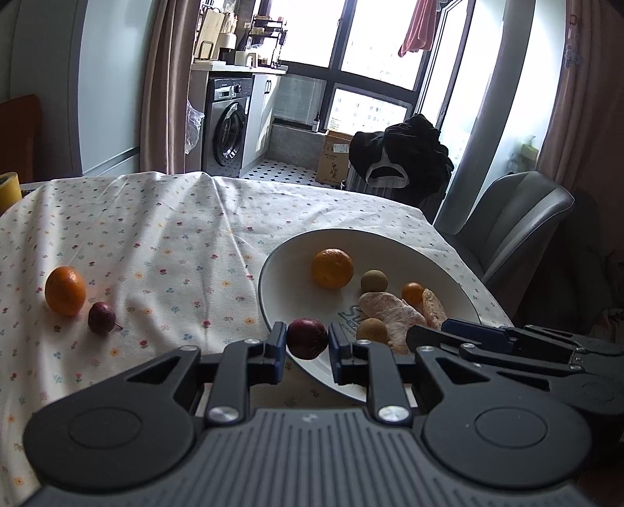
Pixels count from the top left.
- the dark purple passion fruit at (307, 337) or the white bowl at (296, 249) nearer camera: the dark purple passion fruit
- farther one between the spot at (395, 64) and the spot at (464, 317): the spot at (395, 64)
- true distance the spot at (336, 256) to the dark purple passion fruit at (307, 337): 0.142 meters
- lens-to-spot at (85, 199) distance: 0.329 meters
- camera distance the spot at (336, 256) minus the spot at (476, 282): -0.094 meters
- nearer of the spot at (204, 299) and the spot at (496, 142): the spot at (204, 299)
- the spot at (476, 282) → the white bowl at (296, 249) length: 0.267 meters
